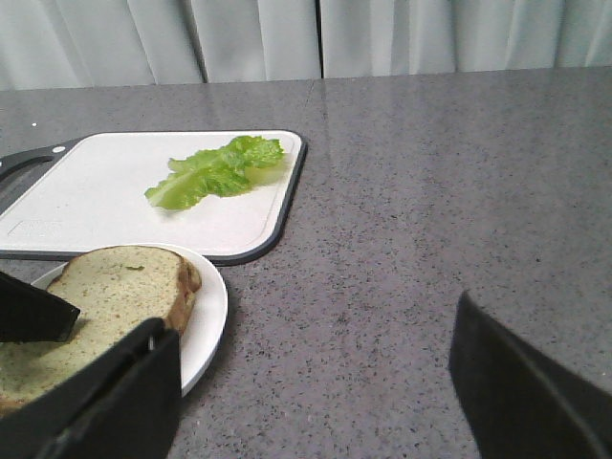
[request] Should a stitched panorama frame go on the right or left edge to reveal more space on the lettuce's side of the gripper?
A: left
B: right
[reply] A
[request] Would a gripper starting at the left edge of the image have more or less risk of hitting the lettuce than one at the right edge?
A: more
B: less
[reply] A
